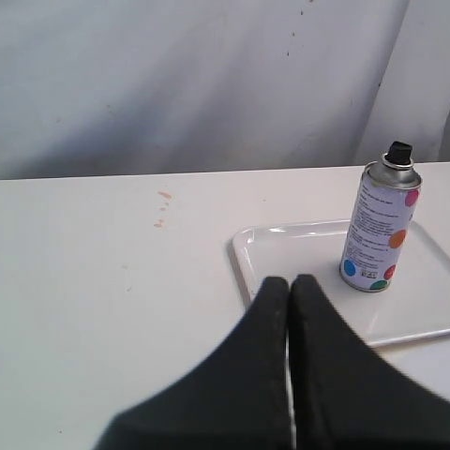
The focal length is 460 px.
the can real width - 2.4in.
